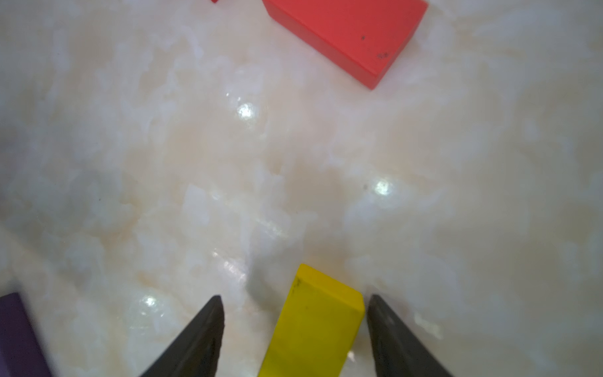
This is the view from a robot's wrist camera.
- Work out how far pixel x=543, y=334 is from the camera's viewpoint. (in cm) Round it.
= 9
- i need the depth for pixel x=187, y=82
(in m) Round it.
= 0.11
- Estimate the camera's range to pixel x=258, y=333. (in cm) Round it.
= 11
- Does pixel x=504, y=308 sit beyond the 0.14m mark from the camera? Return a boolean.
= False
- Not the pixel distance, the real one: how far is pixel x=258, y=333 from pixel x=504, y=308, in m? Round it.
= 0.11
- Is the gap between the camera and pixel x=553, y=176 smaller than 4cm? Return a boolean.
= False
